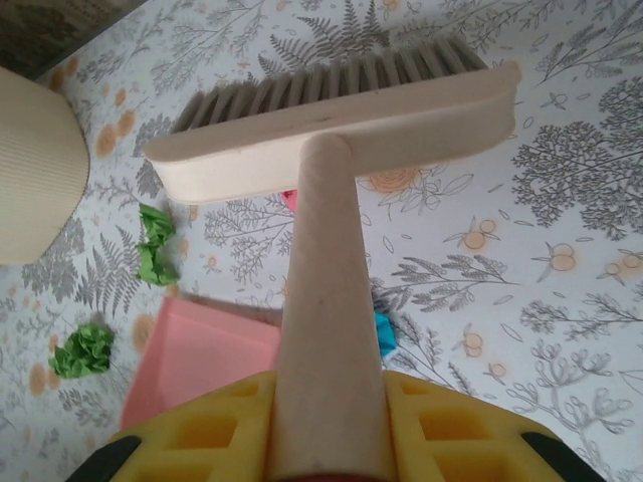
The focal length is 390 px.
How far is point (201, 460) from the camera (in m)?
0.062
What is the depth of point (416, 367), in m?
0.247
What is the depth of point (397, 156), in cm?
15.3
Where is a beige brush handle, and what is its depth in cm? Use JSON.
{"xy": [329, 429], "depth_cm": 6.7}
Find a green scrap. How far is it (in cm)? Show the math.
Location: (83, 355)
Endpoints: (77, 329), (86, 374)
Span in pixels = √((86 − 77)² + (374 − 329)²) = 46 px
True span ≈ 4.8 cm
Distance = focal length × true span / span in pixels = 390 × 4.8 / 46 = 40.7 cm
